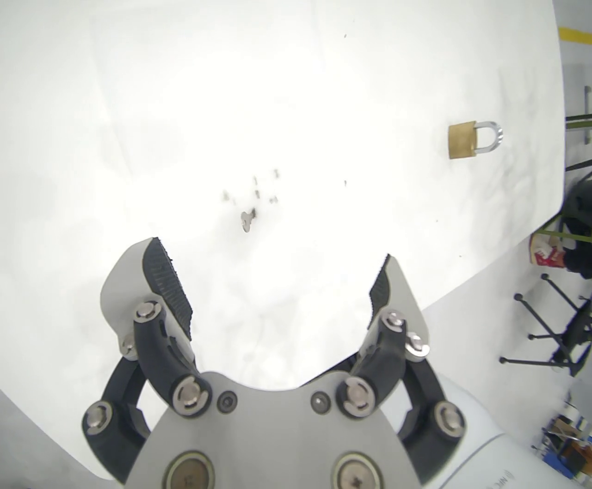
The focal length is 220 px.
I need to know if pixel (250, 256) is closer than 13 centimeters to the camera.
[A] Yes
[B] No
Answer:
B
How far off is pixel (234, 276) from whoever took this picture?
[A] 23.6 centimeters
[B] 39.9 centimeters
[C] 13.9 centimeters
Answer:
A
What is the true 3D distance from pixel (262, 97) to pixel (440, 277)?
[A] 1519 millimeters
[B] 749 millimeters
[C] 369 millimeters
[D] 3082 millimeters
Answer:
C
